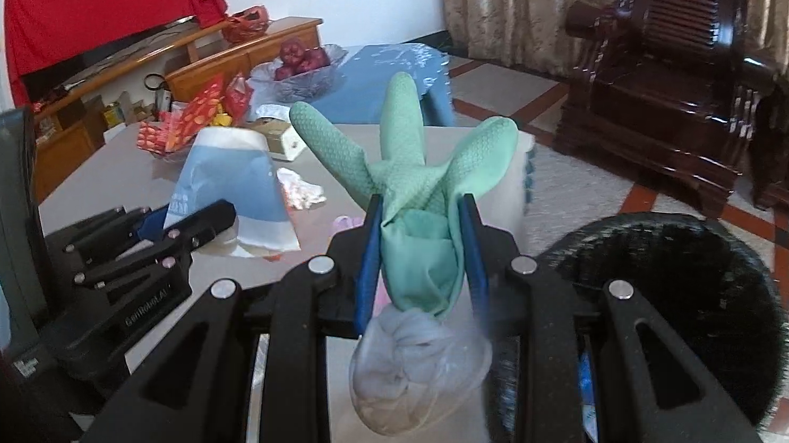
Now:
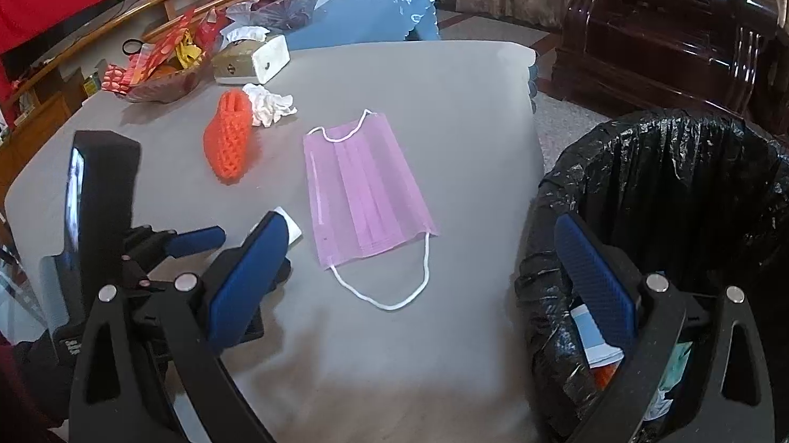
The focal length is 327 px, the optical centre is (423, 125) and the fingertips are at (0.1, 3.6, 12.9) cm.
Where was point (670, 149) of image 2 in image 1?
[630, 245]
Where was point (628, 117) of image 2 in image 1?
[595, 224]
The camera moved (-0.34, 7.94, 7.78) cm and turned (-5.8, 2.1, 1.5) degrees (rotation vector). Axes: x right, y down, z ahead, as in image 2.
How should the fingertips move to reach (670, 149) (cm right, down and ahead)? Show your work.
Same point in image 1: (630, 245)
Lens distortion: too large to triangulate
Depth ≈ 24.5 cm
Right of the camera ≈ 23.6 cm
Down from the camera ≈ 2.3 cm
From the fingertips = (right, down, depth) - fingertips = (23.6, 2.3, 24.5) - (0.1, 3.6, 12.9) = (23.5, -1.3, 11.6) cm
Between the fingers? no
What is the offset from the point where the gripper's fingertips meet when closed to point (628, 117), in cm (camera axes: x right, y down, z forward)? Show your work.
Same point in image 1: (595, 224)
Lens distortion: too large to triangulate
Depth ≈ 25.4 cm
Right of the camera ≈ 18.7 cm
Down from the camera ≈ -0.7 cm
From the fingertips = (right, down, depth) - fingertips = (18.7, -0.7, 25.4) - (0.1, 3.6, 12.9) = (18.6, -4.3, 12.5) cm
Between the fingers? no
